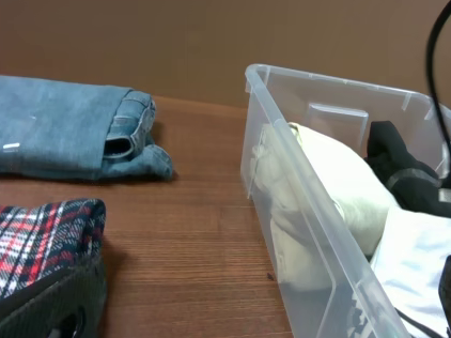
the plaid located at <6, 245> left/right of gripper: left
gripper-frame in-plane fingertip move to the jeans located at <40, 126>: left: 245 millimeters, down: 64 millimeters
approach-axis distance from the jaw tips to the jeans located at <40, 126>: 260 millimeters
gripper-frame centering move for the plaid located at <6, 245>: left: 170 millimeters, down: 78 millimeters
